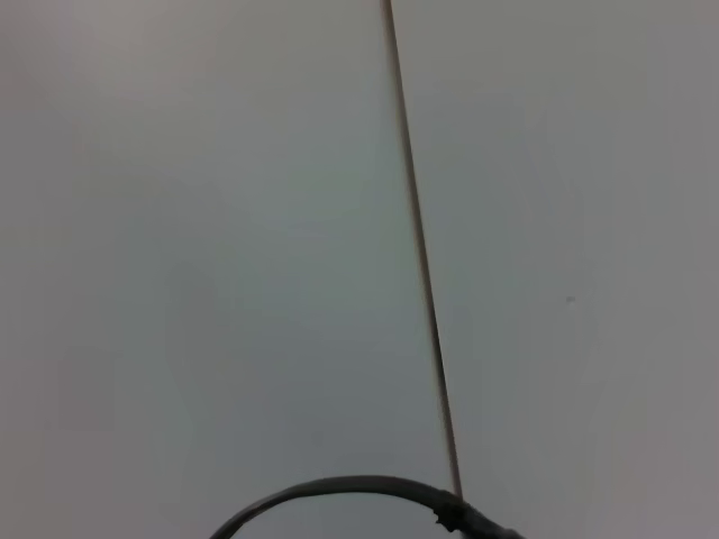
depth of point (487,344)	36.3 cm.
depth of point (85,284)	47.8 cm.
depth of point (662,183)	32.3 cm.
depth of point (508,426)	36.2 cm.
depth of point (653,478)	33.4 cm.
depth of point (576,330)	34.4 cm.
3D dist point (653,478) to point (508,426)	7.3 cm.
